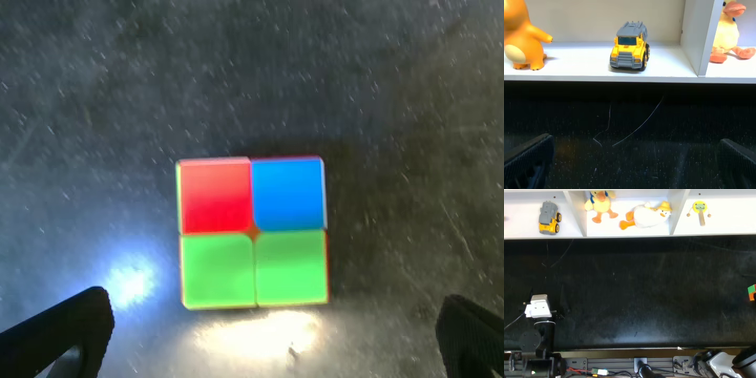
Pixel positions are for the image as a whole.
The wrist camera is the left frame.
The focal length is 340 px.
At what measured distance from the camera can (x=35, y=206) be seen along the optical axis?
168 millimetres

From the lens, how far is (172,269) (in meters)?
0.165

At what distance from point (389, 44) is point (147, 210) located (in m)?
0.139

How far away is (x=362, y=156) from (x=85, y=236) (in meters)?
0.137

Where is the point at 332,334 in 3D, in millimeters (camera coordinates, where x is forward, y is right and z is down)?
(163, 39, 71)

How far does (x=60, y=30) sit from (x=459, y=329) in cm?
19.7

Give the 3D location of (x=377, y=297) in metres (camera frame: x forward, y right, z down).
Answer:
(0.162, 0.061, 0.053)

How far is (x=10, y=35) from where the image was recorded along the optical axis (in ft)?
0.548

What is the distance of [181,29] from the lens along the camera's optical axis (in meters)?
0.164

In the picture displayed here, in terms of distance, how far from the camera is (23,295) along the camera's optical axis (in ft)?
0.554

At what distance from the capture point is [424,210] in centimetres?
16.0

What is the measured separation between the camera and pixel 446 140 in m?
0.158

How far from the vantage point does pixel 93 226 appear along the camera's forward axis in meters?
0.167

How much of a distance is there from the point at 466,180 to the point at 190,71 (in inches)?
5.60
